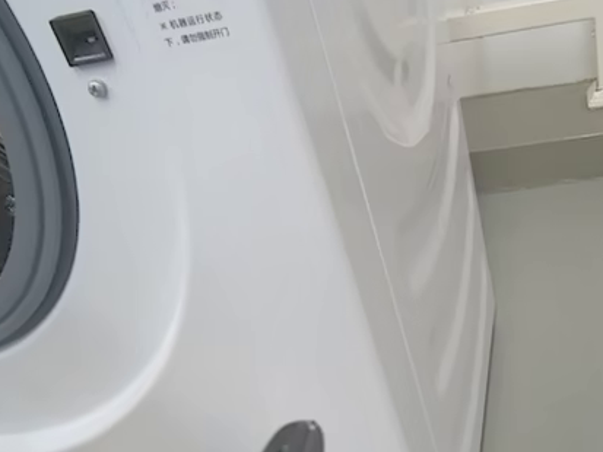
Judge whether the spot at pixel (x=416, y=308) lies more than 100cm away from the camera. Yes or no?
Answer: no
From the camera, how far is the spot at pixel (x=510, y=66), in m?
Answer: Close to 1.208m.
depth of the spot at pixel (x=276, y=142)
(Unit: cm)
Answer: Roughly 33.9cm from the viewpoint.
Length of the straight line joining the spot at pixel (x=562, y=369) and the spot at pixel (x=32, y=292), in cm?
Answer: Just about 51.2cm.
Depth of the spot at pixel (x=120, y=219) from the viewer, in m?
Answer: It's about 0.407m away.
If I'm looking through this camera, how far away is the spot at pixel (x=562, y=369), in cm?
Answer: Somewhere near 71.6cm.
